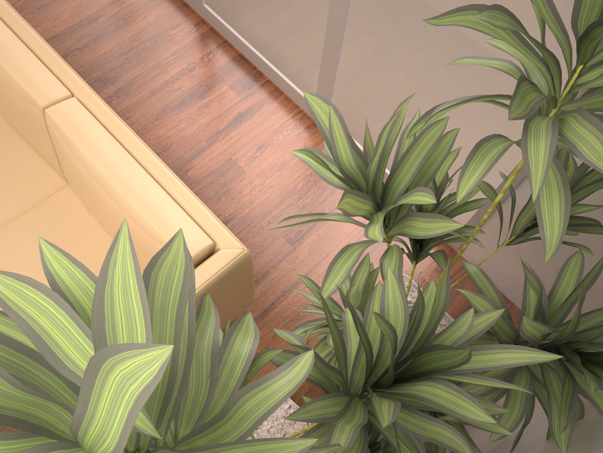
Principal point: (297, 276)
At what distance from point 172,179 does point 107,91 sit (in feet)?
4.58

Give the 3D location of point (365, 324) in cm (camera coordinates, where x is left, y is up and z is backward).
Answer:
(-18, -12, -135)

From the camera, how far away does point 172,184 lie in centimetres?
184

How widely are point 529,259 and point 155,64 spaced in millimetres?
2266

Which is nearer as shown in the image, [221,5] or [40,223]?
[40,223]

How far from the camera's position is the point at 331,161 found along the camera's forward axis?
1.34 metres

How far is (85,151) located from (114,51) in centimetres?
148

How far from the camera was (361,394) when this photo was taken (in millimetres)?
1309

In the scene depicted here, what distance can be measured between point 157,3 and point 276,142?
3.91 feet

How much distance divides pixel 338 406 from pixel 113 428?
0.85 metres

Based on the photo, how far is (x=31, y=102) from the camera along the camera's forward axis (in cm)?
190

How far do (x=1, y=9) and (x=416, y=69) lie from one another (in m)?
1.65

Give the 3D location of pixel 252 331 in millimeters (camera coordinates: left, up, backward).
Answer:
(86, -104, -996)

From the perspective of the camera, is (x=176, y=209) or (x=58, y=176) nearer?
(x=176, y=209)

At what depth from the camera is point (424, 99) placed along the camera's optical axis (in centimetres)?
214

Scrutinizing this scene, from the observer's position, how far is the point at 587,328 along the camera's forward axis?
1387 millimetres

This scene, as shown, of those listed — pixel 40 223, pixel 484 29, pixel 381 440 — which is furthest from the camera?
pixel 40 223

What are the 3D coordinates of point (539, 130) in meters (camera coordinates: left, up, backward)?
(-0.48, 0.29, -1.02)

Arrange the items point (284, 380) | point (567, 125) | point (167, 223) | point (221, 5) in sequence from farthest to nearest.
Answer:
point (221, 5) → point (167, 223) → point (567, 125) → point (284, 380)

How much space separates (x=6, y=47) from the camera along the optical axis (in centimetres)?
195

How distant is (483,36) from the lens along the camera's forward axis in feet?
5.68

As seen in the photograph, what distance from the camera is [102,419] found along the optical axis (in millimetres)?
471

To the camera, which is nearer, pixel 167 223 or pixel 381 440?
pixel 381 440
